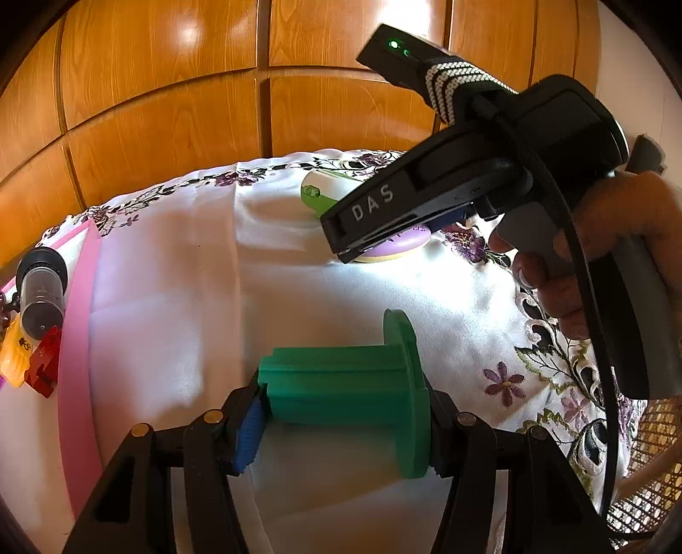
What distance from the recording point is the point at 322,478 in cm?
8.6

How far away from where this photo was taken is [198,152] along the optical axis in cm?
35.8

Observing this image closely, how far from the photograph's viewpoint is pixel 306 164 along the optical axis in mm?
341

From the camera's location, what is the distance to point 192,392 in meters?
0.11

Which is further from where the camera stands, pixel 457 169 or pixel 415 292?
pixel 415 292

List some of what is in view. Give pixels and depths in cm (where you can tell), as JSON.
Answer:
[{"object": "dark-capped tube", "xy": [43, 290]}, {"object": "pink tray", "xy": [75, 341]}, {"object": "green flanged spool", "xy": [341, 388], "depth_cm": 8.9}, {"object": "white embroidered tablecloth", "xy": [179, 277], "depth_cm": 16.4}]

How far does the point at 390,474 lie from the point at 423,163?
11.7cm

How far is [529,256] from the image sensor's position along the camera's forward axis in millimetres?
90

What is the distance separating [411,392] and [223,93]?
1.582 ft

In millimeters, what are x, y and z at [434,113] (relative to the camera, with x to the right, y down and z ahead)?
(219, -425, 464)

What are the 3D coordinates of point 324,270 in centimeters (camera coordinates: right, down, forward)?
(-1.0, -1.8, 17.9)

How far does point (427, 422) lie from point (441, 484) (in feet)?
0.14

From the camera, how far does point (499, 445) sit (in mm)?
61

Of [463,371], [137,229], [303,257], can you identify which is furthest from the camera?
[137,229]

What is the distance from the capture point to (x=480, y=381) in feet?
0.40

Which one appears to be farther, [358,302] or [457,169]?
[358,302]

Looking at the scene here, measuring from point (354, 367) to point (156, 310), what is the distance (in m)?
0.13

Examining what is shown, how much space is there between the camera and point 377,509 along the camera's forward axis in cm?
7.7
